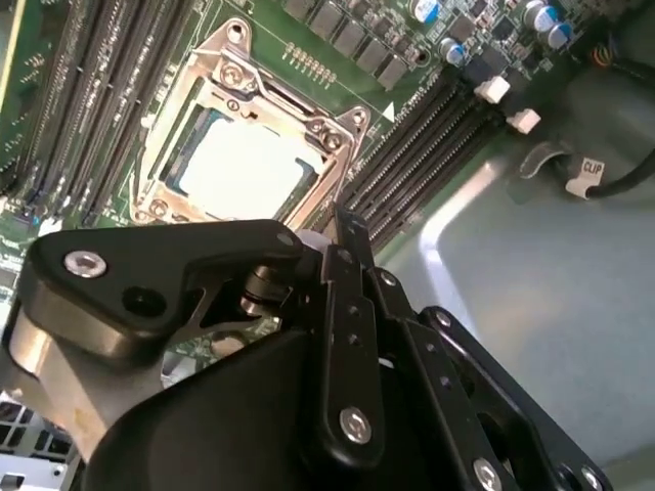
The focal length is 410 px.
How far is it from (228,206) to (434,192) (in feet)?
0.311

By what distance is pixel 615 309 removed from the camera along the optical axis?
0.393 ft

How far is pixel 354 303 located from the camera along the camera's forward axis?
0.095 meters

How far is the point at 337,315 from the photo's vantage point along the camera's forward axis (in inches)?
3.44

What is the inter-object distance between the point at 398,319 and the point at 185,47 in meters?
0.120

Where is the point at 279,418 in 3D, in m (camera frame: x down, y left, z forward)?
(0.028, 0.008, 0.065)

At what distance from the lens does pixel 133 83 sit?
14.8cm

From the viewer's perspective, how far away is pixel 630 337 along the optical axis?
11.4 centimetres

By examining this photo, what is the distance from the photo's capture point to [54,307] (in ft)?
0.201

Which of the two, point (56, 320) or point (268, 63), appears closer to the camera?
point (56, 320)

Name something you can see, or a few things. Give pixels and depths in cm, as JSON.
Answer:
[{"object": "cpu cover", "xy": [338, 127], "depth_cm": 16.3}]

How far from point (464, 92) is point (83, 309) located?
14.0 cm

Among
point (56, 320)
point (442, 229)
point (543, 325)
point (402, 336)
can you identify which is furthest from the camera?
point (442, 229)

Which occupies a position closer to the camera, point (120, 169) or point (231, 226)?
point (231, 226)

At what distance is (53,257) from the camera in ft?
0.212

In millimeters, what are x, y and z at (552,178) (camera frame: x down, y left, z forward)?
(-26, -88, 157)

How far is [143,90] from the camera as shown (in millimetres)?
150

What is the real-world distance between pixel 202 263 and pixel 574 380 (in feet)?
0.373
